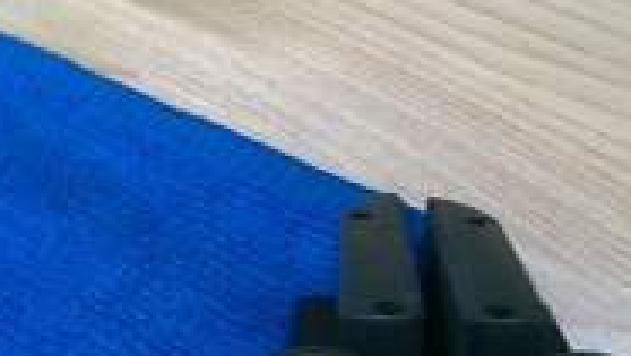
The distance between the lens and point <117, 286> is 11 cm.
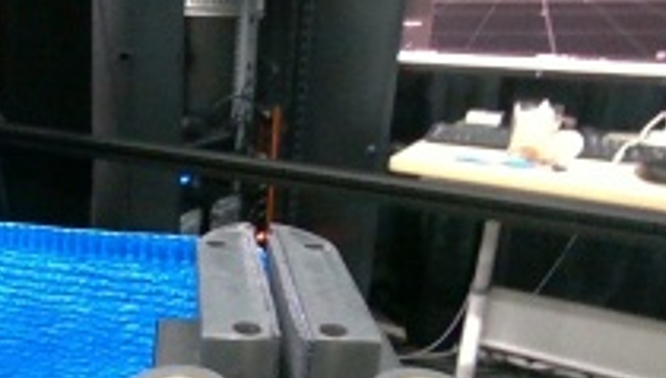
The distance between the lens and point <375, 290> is 211 cm.
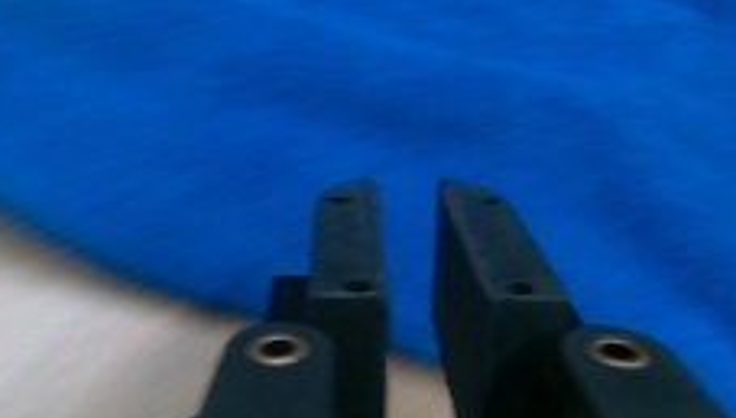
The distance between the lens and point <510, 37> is 21 cm.
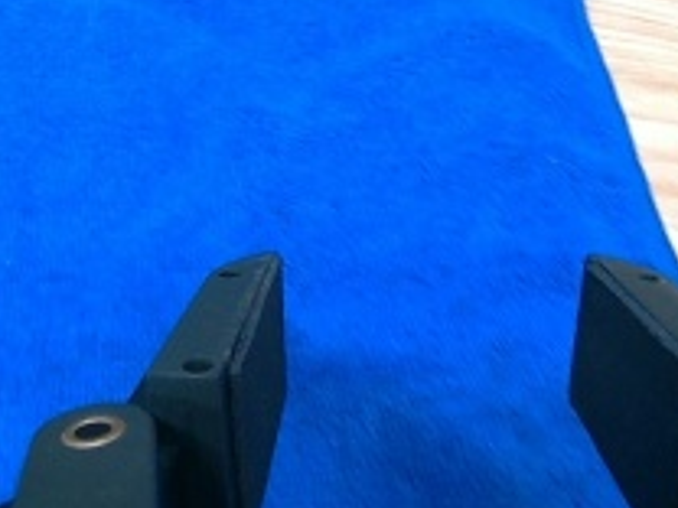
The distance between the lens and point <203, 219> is 18 cm.
